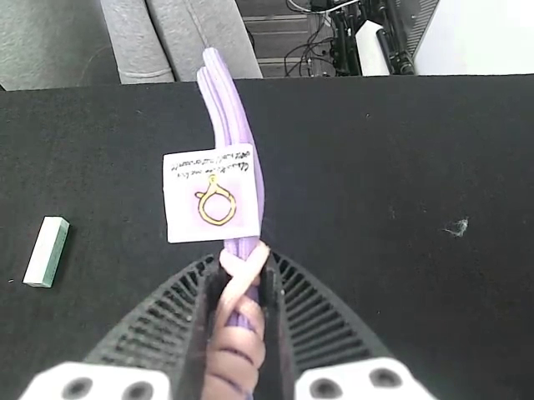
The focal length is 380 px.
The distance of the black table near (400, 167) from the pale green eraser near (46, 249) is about 33.1 cm.
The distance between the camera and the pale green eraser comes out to 33.4 cm.
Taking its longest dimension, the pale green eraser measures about 6.2 cm.
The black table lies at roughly 36.1 cm from the camera.
